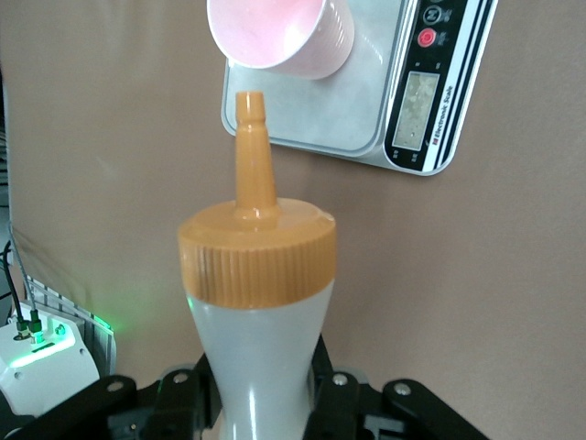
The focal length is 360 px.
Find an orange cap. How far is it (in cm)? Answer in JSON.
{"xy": [259, 251], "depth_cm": 9.2}
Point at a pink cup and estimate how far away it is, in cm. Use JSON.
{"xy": [284, 25], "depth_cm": 26.4}
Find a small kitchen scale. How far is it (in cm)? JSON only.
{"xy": [389, 110], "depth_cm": 26.9}
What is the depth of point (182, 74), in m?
0.38
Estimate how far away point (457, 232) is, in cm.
28.1
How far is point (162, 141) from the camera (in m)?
0.41
